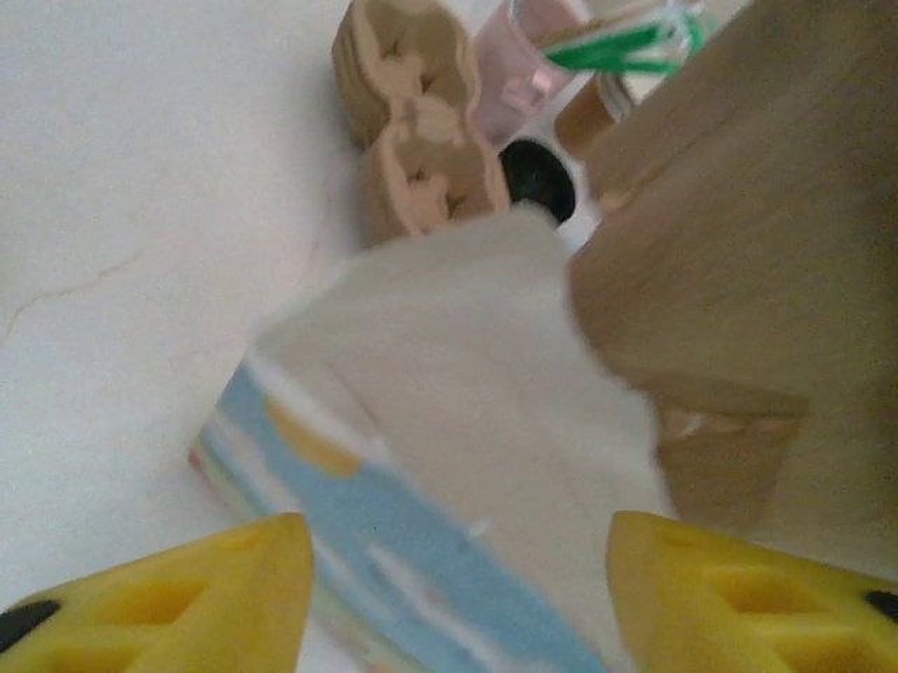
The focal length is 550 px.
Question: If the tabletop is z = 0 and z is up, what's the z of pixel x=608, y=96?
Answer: 0.095 m

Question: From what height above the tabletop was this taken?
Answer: 0.379 m

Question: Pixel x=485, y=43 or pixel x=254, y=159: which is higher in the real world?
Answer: Pixel x=485, y=43

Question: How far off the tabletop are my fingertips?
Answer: 0.294 m

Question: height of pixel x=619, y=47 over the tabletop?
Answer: 0.158 m

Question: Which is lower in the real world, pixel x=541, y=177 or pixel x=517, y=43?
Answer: Pixel x=541, y=177

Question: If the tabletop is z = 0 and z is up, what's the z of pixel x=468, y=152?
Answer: 0.074 m

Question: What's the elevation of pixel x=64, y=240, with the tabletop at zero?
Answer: 0.000 m

